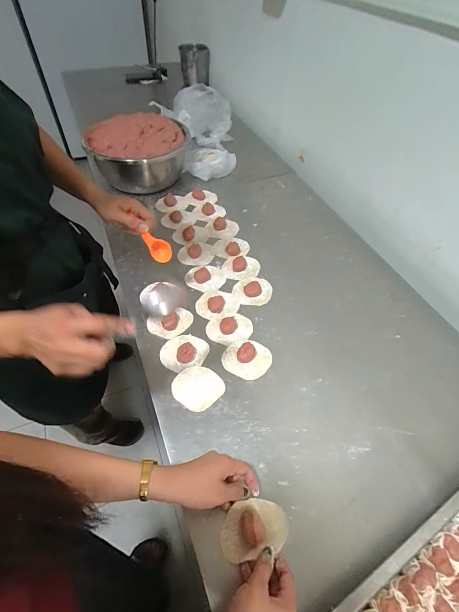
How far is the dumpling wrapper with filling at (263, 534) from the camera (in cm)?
42.0
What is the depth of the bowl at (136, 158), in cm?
91.9
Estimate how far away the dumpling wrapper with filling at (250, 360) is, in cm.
57.9
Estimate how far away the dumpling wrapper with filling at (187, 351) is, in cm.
58.8
